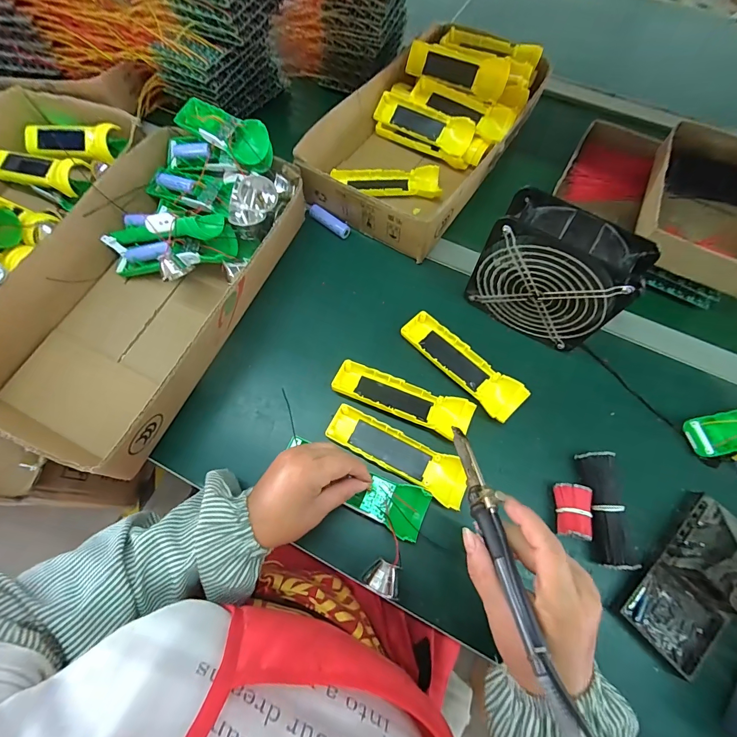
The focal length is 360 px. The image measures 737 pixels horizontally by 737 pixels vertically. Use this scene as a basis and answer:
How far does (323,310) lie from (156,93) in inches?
19.26

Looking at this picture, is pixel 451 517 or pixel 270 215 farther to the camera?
pixel 270 215

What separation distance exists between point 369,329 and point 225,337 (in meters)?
0.180

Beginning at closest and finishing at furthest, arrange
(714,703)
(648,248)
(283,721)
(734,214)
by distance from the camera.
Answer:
1. (283,721)
2. (648,248)
3. (714,703)
4. (734,214)

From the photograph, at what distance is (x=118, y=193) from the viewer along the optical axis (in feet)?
1.530

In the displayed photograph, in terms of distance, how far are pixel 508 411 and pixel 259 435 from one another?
0.954ft

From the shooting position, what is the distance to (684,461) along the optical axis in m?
0.415

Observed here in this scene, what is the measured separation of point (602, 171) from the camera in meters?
0.563

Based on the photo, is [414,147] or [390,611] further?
[414,147]

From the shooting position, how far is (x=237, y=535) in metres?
0.302

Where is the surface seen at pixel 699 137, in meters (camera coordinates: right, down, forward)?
(0.441, -0.308, 0.484)

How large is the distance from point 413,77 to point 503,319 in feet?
1.430

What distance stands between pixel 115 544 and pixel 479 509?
300 millimetres

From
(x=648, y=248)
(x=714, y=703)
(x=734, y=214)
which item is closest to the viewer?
(x=648, y=248)

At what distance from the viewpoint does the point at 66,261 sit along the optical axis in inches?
17.82

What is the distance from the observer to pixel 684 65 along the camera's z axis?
0.865 metres

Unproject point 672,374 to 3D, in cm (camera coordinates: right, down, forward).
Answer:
(45.0, 0.9, 53.8)

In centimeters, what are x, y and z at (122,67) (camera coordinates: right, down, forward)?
(-35.2, -43.2, 52.1)

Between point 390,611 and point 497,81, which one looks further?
point 497,81

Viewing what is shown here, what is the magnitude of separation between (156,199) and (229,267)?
7.64 inches

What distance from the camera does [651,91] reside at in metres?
0.934

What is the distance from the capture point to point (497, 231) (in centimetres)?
36.5

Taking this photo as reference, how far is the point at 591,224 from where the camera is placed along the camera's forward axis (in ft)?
1.115
